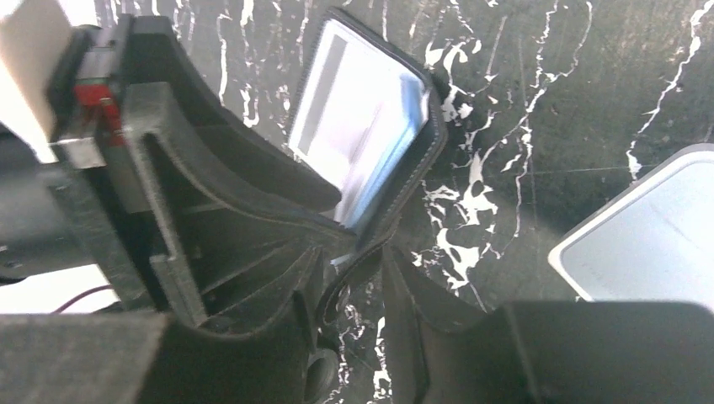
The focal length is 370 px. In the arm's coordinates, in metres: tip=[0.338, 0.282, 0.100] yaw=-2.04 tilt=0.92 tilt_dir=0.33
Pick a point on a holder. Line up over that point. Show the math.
Holder: at (425, 160)
Where the gripper would land: (454, 208)
Offset right in the image ≈ 0.002 m
Offset up in the image ≈ 0.032 m
Image right, in the arm's axes = (cos(yaw), sin(yaw)) = (cos(-2.04), sin(-2.04)) = (-0.452, -0.892)
Image up, in the arm's axes = (-sin(yaw), cos(yaw)) = (0.892, -0.452)
Move = offset right × image right + offset up × image up = 0.002 × (-0.452, -0.892) + 0.032 × (0.892, -0.452) = (0.028, -0.016) m
Target = tip + move = (0.338, 0.282) + (0.028, -0.016) = (0.366, 0.266) m
Distance to move = √(0.028² + (-0.016)²) = 0.032 m
Lined up already (within 0.02 m)? 0.032 ≥ 0.02, so no
